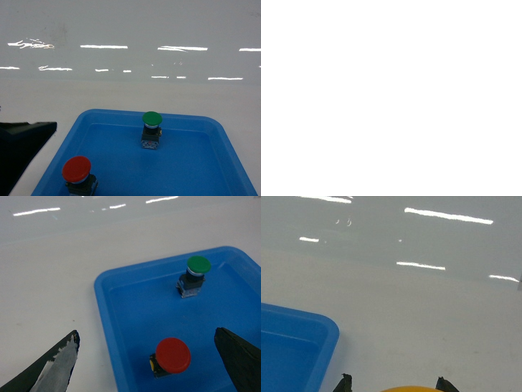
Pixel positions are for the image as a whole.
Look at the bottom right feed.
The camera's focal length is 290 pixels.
(1) How far away from the viewer does the white desk at [457, 330] sit?
Solution: About 440 millimetres.
(2) Please compute the straight-line distance between the white desk at [457, 330] and the shallow blue tray at [323, 332].
Solution: Best guess: 206 millimetres.
(3) Quick one: depth of the point at [391, 329]?
Solution: I'd say 413 millimetres.
(4) what is distance of the shallow blue tray at [323, 332] to the camera
Solution: It's 349 millimetres away.
